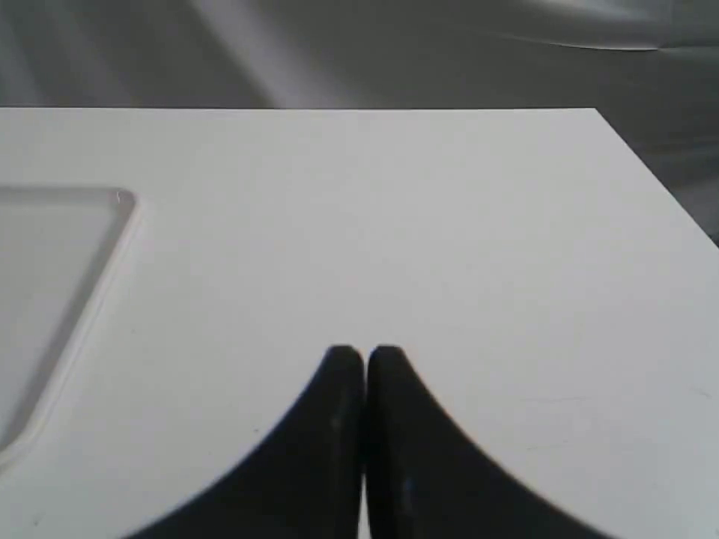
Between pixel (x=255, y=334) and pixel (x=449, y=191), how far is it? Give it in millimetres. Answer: roughly 238 millimetres
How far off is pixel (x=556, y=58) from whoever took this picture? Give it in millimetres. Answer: roughly 1239 millimetres
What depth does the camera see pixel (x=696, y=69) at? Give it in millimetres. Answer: roughly 1291 millimetres
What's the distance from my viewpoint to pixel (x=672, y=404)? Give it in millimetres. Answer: roughly 378 millimetres
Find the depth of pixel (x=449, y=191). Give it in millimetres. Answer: roughly 565 millimetres
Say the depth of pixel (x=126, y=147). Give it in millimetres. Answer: roughly 591 millimetres
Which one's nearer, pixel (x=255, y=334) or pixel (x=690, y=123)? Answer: pixel (x=255, y=334)
